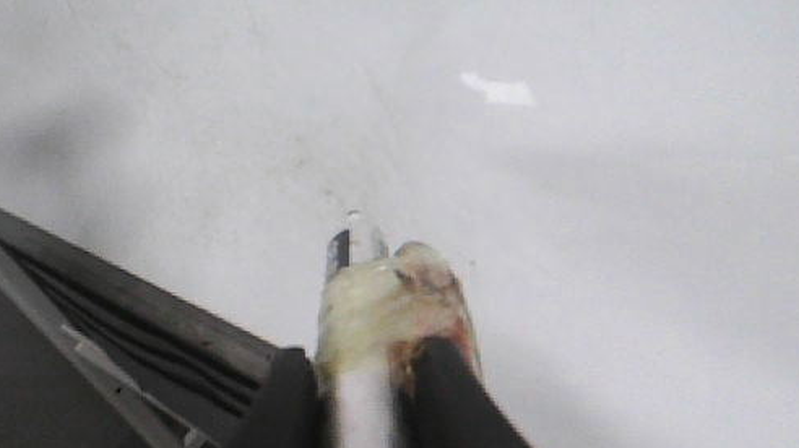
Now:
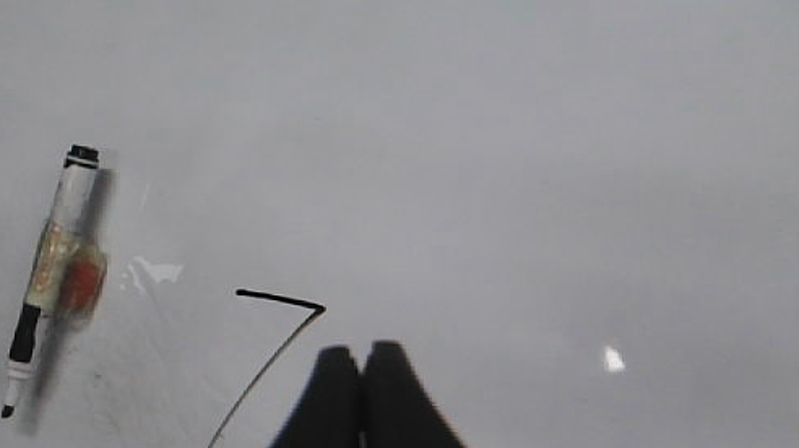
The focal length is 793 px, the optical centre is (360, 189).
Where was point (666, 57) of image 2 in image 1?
out of view
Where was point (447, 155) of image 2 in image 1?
out of view
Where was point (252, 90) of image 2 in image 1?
out of view
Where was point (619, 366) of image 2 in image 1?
out of view
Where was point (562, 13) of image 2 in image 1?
out of view
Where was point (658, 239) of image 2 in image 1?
out of view
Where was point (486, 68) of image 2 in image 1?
out of view
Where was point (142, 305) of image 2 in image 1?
[371, 108]
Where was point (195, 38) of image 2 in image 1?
out of view
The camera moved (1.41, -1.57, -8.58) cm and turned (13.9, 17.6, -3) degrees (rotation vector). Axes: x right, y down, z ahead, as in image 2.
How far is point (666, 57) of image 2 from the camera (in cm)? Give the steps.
Match in image 1: out of view, so can't triangulate
Depth by eye ≈ 30.7 cm
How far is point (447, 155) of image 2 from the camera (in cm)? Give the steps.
Match in image 1: out of view, so can't triangulate
Depth by eye ≈ 33.9 cm
